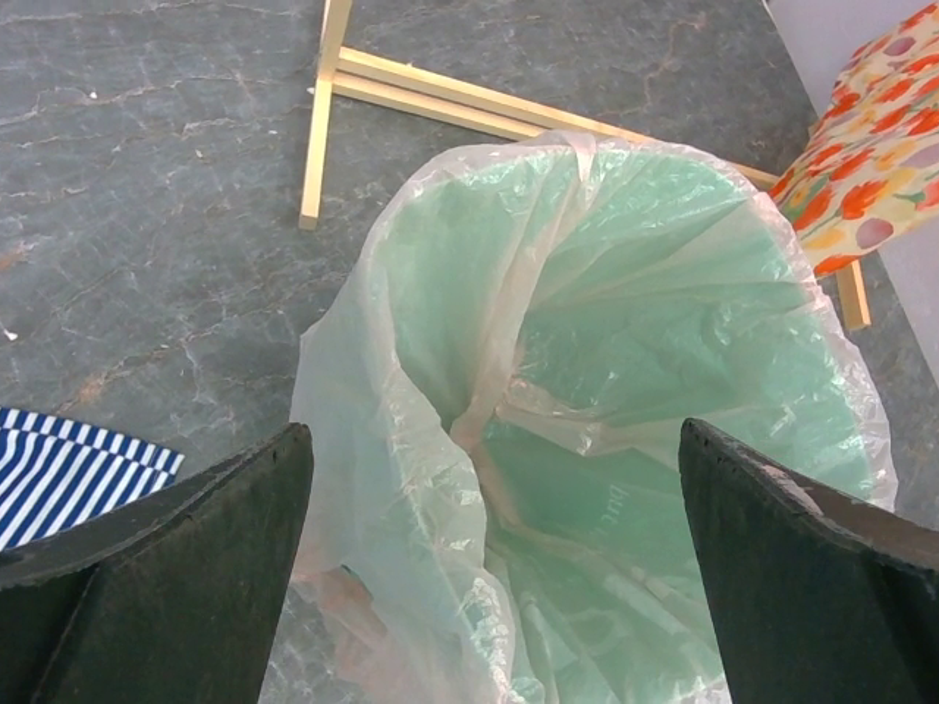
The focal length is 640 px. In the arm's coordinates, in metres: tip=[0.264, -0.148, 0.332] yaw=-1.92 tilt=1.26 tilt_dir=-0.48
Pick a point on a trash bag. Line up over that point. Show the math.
Trash bag: pixel (580, 301)
Going straight down, the gripper lands at: (421, 475)
Error right in the image ≈ 0.123 m
Error up in the image ≈ 0.130 m
Image right, in the arm's axes = (cos(yaw), sin(yaw)) = (cos(-1.92), sin(-1.92)) = (-0.342, -0.940)
Image up, in the arm's axes = (-sin(yaw), cos(yaw)) = (0.940, -0.342)
Move = error right × image right + error up × image up = 0.123 × (-0.342, -0.940) + 0.130 × (0.940, -0.342) = (0.080, -0.160) m
New position = tip + move = (0.264, -0.148) + (0.080, -0.160) = (0.344, -0.308) m
Distance to move = √(0.080² + (-0.160)²) = 0.179 m
Lined up before the move (within 0.02 m)? 0.179 ≥ 0.02, so no
